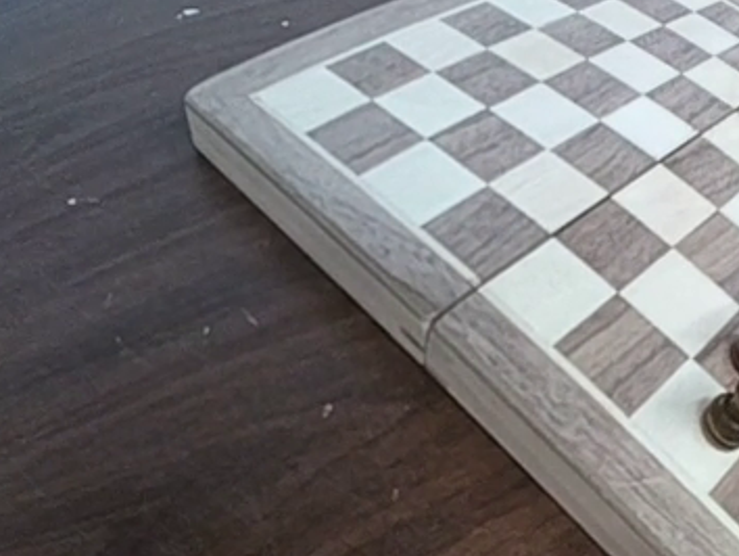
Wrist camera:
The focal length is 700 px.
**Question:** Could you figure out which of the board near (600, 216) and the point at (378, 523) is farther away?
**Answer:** The board near (600, 216)

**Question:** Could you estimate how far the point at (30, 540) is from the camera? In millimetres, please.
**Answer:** Around 181 mm

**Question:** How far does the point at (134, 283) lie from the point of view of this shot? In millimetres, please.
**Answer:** Around 239 mm

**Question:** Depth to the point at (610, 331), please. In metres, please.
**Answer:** Around 0.194 m

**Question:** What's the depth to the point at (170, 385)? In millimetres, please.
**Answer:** Around 213 mm

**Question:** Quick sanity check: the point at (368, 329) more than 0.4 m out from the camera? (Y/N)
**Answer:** N

